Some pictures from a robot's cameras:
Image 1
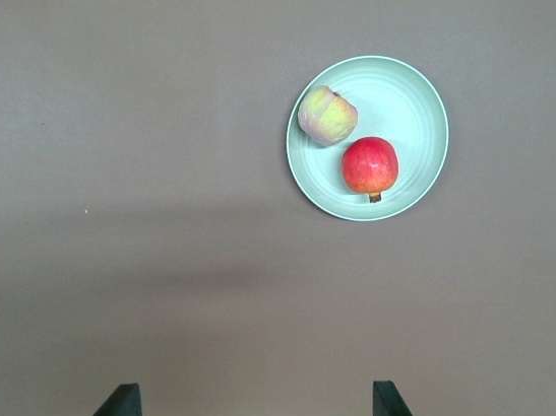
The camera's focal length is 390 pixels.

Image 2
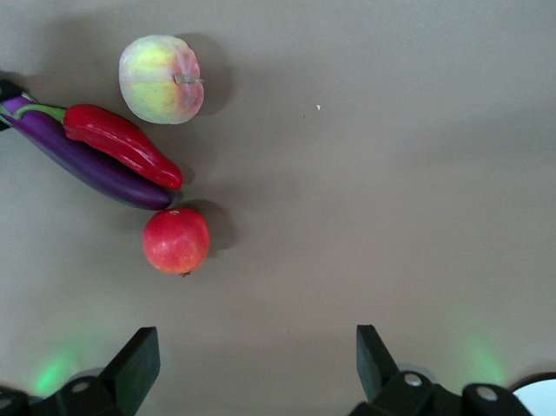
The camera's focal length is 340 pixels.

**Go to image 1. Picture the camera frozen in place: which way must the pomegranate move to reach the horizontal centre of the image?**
left

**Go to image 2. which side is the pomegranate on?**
left

